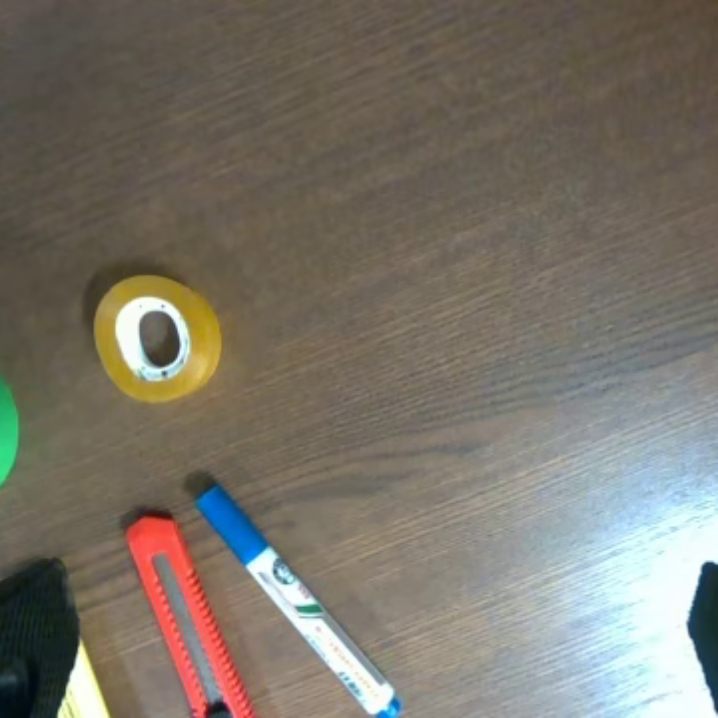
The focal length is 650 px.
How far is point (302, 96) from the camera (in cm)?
30.7
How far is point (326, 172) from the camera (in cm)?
30.8
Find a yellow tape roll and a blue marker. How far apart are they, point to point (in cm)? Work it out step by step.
Yellow tape roll: pixel (144, 296), depth ≈ 29.0 cm
Blue marker: pixel (286, 589), depth ≈ 30.0 cm
Difference across the image ≈ 14.9 cm
Depth difference = 30.0 - 29.0 = 1.0 cm
Total distance = √(difference across the image² + depth difference²) = √(14.9² + 1.0²) = 14.9 cm
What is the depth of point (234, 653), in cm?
31.4
